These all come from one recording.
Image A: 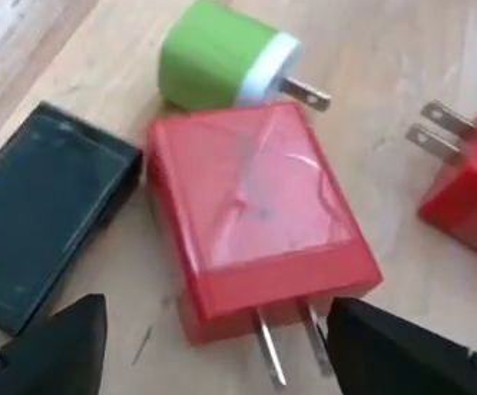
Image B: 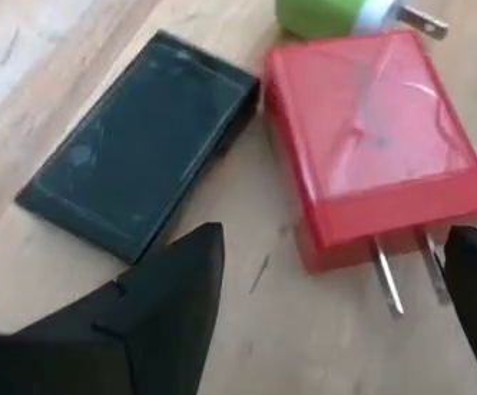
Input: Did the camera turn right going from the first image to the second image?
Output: no
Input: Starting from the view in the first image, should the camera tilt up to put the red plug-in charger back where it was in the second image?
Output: no
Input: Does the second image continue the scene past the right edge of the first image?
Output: no
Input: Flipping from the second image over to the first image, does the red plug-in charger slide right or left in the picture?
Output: left
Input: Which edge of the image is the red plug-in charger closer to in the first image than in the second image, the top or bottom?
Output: bottom
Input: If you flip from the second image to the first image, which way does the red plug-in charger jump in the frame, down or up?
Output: down
